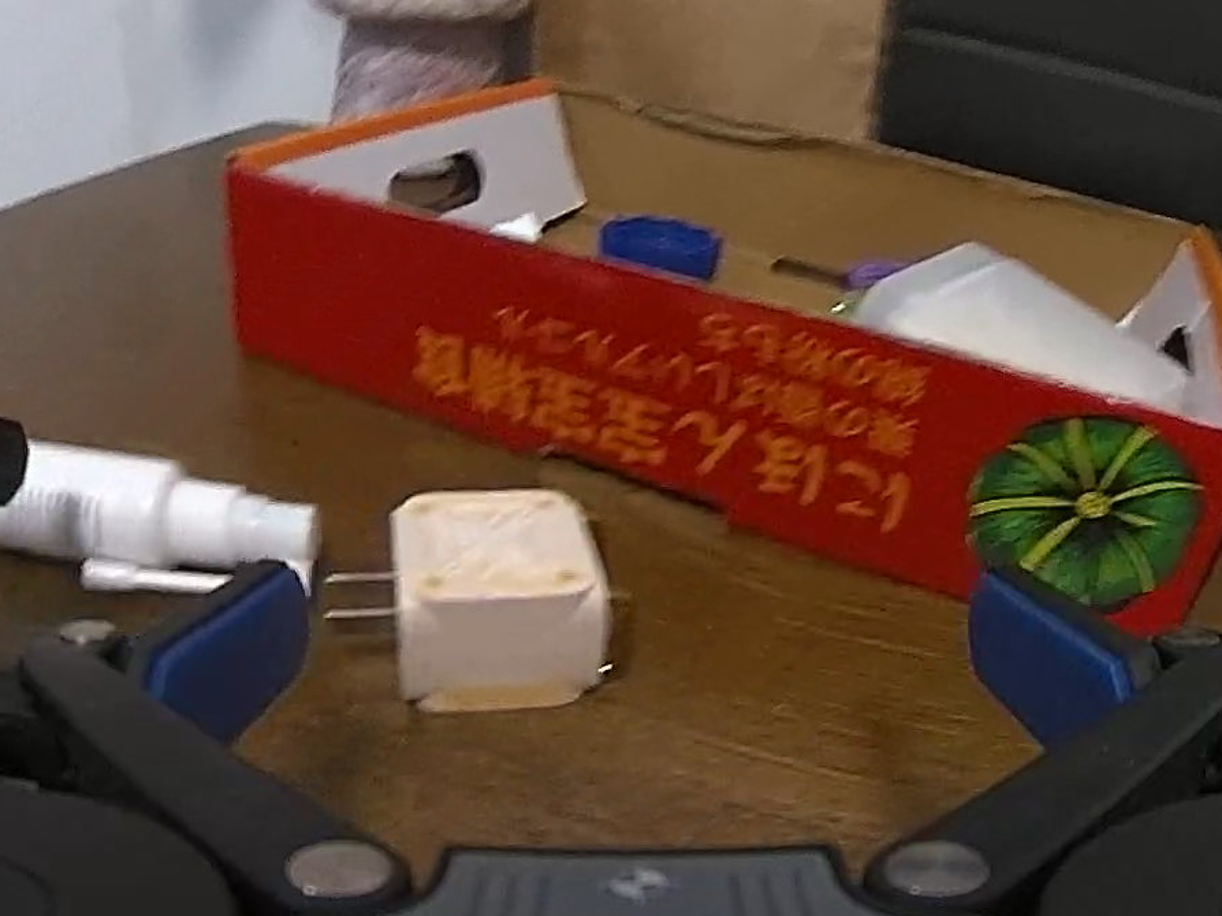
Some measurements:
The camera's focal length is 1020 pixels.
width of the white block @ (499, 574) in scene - 0.043 m
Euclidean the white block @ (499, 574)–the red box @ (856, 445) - 0.104 m
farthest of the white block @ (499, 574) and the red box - The red box
